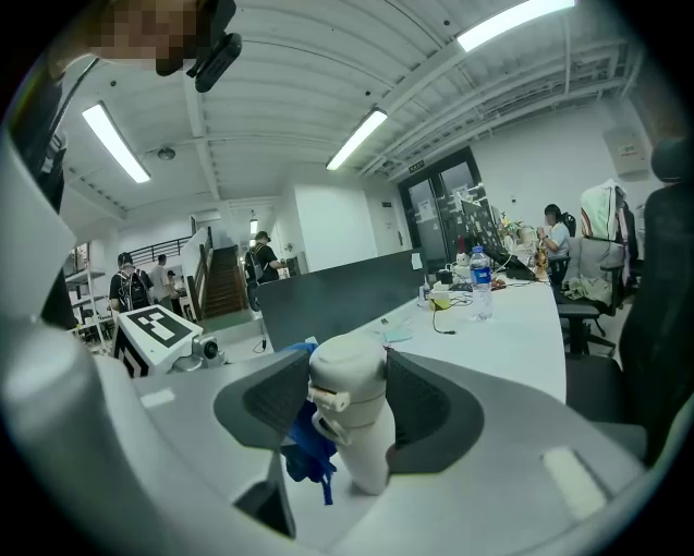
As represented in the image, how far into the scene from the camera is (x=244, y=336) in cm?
282.3

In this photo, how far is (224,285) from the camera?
512.9cm

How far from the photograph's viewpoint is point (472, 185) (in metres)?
2.402

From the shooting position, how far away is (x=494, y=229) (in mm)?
656

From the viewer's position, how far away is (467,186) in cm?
248.4

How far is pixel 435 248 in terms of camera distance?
3.406 meters

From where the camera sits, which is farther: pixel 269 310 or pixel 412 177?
pixel 412 177

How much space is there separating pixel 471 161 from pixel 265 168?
379.7 centimetres

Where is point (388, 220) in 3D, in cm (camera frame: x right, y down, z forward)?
(91.5, -126.2, 344.7)

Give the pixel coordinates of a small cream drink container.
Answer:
[350,402]

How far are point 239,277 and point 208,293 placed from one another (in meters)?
1.498

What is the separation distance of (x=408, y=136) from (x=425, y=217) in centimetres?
186.6

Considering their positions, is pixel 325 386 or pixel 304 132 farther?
pixel 304 132

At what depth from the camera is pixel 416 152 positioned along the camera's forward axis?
268.0 cm

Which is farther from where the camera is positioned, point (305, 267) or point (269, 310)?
point (305, 267)

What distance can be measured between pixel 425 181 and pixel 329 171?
2161 millimetres

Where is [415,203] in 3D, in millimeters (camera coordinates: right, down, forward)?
(1636, -1770, 3526)

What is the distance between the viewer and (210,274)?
4.973m
